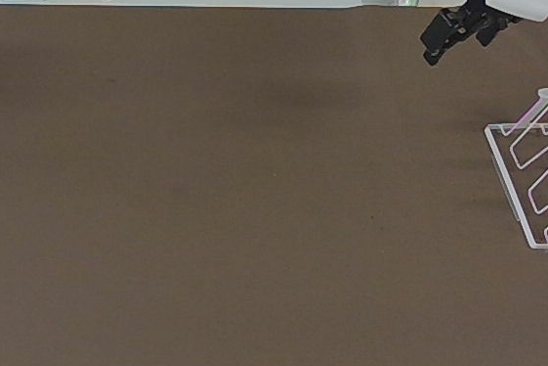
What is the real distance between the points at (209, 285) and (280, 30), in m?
0.549
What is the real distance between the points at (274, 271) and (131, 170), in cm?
28.8
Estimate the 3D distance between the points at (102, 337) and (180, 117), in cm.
39.9
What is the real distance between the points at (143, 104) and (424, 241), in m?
0.527
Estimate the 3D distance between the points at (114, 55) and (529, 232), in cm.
77.9
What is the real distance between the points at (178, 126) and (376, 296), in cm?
42.7
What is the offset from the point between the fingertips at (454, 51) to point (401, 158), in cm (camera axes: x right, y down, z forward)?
-0.6, 16.0, 19.2
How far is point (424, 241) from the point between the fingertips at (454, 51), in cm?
30.4
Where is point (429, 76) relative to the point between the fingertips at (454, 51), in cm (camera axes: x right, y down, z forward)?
8.4, 1.3, 29.8
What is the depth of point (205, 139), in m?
1.053
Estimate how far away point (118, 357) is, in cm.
83.8
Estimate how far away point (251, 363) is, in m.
0.838
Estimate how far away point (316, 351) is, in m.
0.847
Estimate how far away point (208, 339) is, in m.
0.857
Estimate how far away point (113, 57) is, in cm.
116.4
